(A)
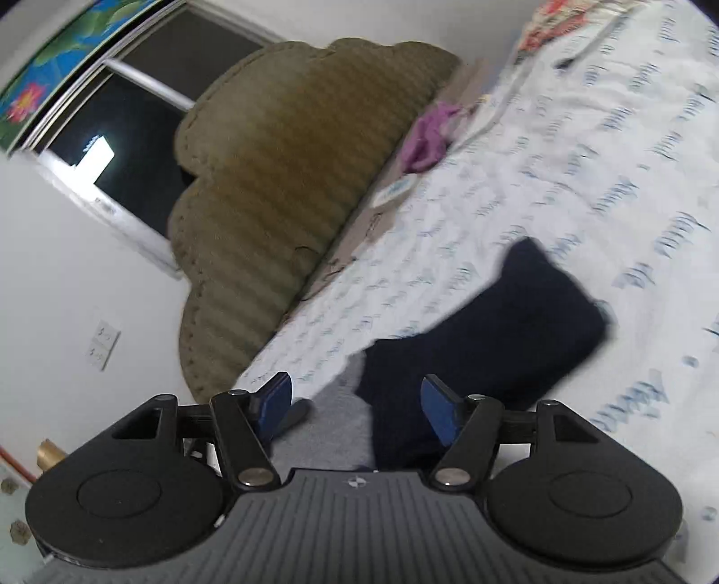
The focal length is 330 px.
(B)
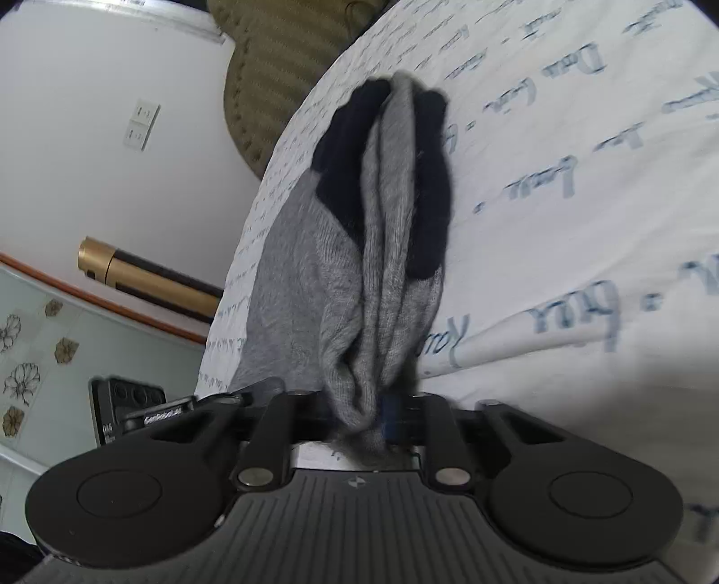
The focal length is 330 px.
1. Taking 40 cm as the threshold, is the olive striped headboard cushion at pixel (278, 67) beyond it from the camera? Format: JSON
{"estimate": true}
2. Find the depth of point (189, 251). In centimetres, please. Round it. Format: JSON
{"estimate_cm": 111}
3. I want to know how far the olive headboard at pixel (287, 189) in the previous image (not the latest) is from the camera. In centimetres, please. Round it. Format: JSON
{"estimate_cm": 112}
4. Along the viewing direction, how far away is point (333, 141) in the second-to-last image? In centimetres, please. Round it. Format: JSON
{"estimate_cm": 117}
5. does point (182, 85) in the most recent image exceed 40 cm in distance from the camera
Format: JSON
{"estimate": true}
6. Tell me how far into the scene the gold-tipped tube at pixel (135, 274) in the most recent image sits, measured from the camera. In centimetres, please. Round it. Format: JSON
{"estimate_cm": 89}
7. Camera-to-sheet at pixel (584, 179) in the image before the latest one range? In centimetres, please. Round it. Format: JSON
{"estimate_cm": 22}
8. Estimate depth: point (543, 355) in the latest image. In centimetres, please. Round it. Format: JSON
{"estimate_cm": 9}
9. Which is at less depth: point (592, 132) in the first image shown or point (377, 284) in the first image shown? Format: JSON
{"estimate": "point (592, 132) in the first image shown"}
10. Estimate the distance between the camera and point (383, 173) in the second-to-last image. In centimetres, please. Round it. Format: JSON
{"estimate_cm": 121}
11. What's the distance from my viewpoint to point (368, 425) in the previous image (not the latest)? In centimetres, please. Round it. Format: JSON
{"estimate_cm": 30}
